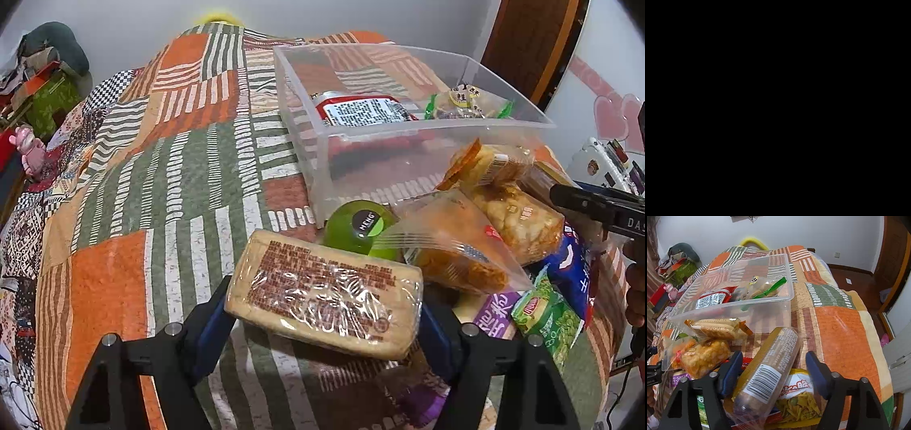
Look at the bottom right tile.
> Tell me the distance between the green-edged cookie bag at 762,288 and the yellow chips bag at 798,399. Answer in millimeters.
165 millimeters
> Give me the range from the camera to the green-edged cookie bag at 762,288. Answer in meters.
0.172 meters
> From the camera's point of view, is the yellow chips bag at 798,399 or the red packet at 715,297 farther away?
The red packet
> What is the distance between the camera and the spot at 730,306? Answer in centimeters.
12.7 centimeters
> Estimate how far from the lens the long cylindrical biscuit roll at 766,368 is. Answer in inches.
3.6 inches
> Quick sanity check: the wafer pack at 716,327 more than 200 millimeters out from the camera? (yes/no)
No
